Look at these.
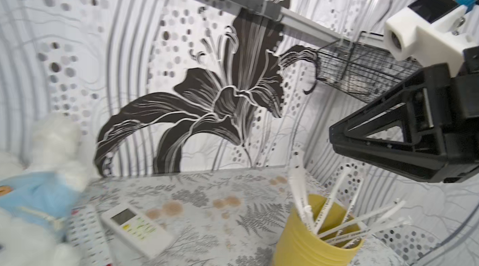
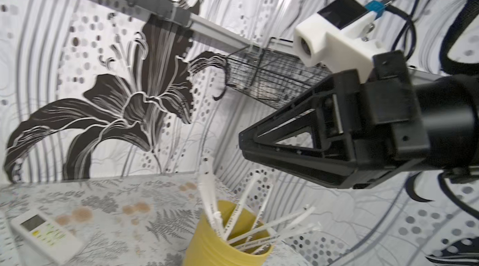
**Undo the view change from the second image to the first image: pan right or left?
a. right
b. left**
a

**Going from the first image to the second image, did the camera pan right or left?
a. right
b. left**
a

